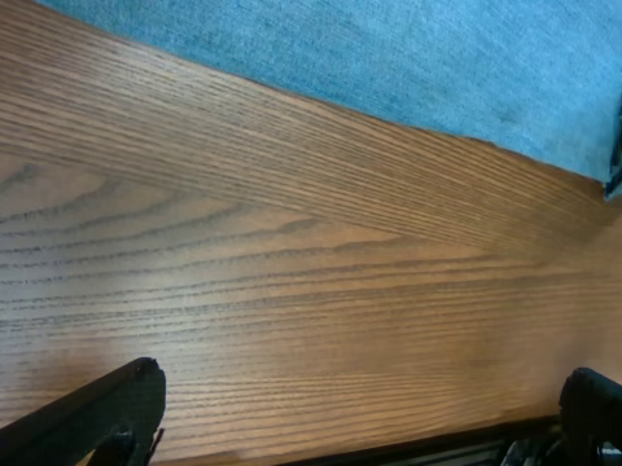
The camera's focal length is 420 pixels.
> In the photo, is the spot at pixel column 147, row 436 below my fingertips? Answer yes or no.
Yes
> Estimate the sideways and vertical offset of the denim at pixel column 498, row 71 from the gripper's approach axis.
Right 9.0 cm; up 4.6 cm
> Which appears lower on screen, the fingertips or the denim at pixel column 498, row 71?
The fingertips
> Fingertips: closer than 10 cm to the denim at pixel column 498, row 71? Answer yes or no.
No
